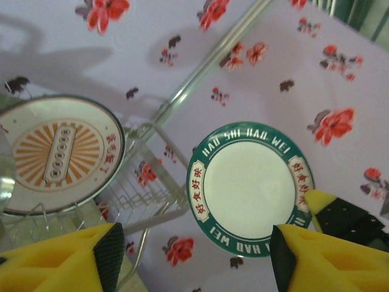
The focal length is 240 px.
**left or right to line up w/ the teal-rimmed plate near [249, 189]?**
right

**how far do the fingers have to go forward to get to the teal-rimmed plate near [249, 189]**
0.188 metres

